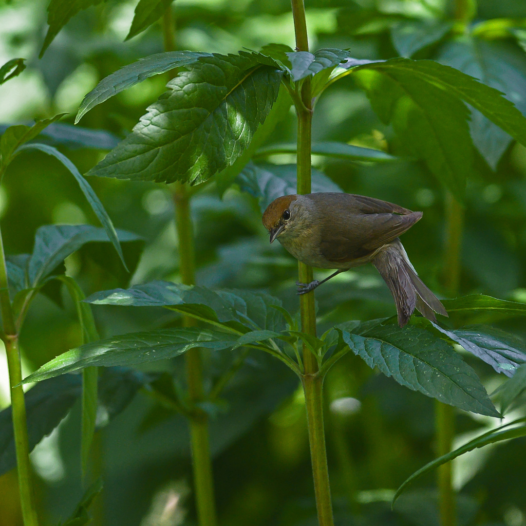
<question>camera to the small brown bird @ column 351, row 241 distance pls
[centimeters] Return JSON.</question>
<answer>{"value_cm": 60.2}</answer>
<question>camera to the serrated leaf @ column 132, row 349 distance pls
[centimeters] Return JSON.</question>
<answer>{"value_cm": 52.0}</answer>
